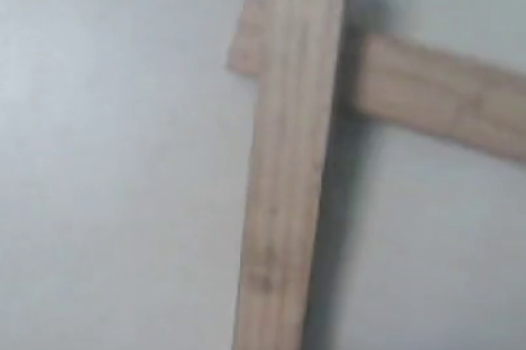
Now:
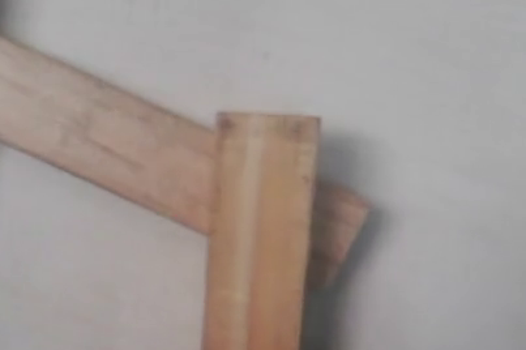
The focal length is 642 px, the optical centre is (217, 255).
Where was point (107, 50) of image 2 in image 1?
[485, 34]
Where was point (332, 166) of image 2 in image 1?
out of view
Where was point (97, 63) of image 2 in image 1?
[475, 46]
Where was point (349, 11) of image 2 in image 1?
out of view
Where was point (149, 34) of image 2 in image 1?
out of view
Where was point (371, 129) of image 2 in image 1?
out of view
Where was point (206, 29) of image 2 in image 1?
out of view
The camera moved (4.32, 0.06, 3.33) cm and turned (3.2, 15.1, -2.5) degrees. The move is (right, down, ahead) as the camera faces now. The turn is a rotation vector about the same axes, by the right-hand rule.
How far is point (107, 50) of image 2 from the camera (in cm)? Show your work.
In image 1: (485, 34)
Lens distortion: small
Corrected for the turn = (485, 34) rotated by (-3.2, -15.1, 2.5) degrees = (307, 95)
Parallax in x = 307 − 107 = 200 px
Pixels from centre = 307 − 217 = 90 px
Depth = (focal length × move right − pixels from centre × move ahead) ÷ parallax = (642 × 4.32 − 90 × 3.33) ÷ 200 = (2773.44 − 299.7) ÷ 200 = 2473.74 ÷ 200 = 12.4 cm
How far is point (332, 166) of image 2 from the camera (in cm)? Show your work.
In image 1: out of view, so can't triangulate
Depth ≈ 12.5 cm
